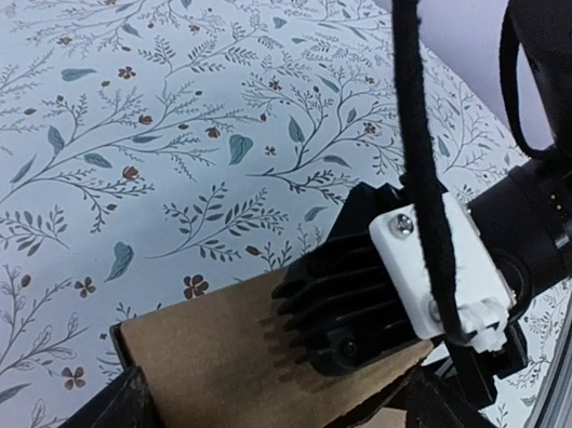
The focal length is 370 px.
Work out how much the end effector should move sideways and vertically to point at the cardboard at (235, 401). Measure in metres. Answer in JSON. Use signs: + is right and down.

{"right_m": -0.012, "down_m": 0.006}

